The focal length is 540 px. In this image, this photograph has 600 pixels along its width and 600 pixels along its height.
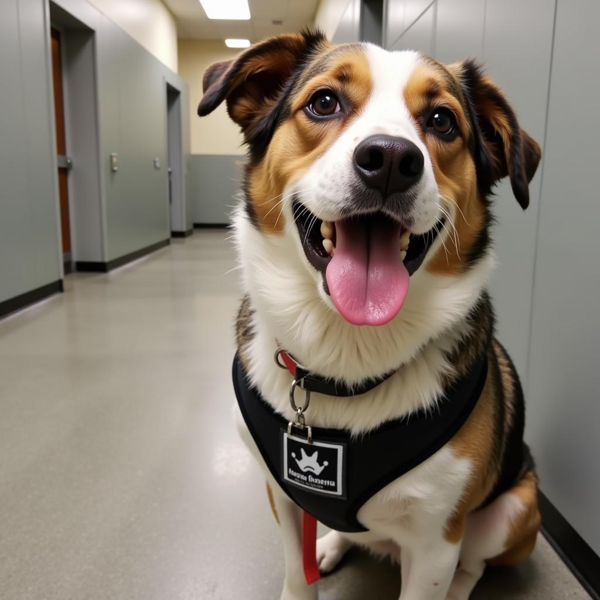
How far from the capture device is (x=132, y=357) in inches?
119

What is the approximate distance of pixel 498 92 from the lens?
3.80 ft

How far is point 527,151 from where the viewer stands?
1149 mm

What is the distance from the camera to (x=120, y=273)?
579cm

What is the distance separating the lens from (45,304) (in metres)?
4.23

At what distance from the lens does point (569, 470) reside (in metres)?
1.46

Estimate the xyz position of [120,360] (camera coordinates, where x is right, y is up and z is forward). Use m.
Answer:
(-0.98, -0.33, 2.97)

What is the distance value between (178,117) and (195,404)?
319 inches

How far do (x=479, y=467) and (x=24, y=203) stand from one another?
4132 mm

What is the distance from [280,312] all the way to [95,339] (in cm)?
260

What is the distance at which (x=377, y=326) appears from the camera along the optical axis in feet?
3.23

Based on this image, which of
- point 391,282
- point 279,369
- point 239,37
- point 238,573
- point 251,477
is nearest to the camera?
point 391,282

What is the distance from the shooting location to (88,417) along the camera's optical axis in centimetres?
228

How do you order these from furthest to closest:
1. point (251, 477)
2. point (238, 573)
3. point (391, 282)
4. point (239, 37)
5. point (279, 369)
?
1. point (239, 37)
2. point (251, 477)
3. point (238, 573)
4. point (279, 369)
5. point (391, 282)

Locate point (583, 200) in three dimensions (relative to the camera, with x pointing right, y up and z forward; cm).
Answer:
(73, 25, 139)

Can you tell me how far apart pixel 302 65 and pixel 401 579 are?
1283 mm

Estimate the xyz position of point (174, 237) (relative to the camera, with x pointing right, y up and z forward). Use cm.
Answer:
(-227, 113, 980)

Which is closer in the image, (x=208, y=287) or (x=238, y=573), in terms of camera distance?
(x=238, y=573)

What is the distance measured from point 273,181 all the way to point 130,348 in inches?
92.5

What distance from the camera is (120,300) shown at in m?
4.40

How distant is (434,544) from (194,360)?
2118 mm

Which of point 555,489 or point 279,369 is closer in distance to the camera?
point 279,369

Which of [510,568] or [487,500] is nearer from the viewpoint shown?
[487,500]
